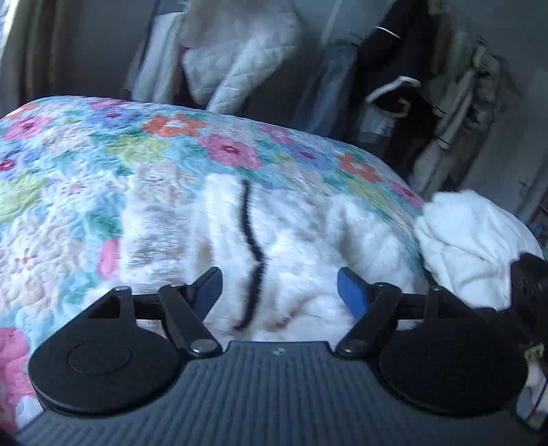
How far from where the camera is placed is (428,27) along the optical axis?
80.4 cm

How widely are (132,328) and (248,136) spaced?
2.268ft

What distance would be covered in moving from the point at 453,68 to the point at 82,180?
5.657ft

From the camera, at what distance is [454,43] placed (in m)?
0.933

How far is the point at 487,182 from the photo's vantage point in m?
2.342

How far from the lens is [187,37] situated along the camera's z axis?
0.789 metres

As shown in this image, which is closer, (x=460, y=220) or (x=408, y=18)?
(x=460, y=220)

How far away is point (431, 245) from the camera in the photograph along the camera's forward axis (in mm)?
425

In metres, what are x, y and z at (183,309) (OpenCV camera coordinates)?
(-0.033, 0.034, 0.081)

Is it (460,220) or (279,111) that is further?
(279,111)

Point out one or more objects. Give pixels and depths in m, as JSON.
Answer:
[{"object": "quilted white jacket", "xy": [239, 58], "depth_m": 0.861}, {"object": "garment", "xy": [472, 233], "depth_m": 0.351}]

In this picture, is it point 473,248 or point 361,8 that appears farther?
point 361,8

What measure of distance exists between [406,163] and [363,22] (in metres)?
1.052

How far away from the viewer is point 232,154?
1.882 feet

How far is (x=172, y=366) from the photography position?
0.158 ft

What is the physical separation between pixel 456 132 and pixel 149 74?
69.16 inches

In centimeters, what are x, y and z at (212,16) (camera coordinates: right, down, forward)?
(-26.1, -78.2, 77.3)

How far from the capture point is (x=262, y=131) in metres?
0.784
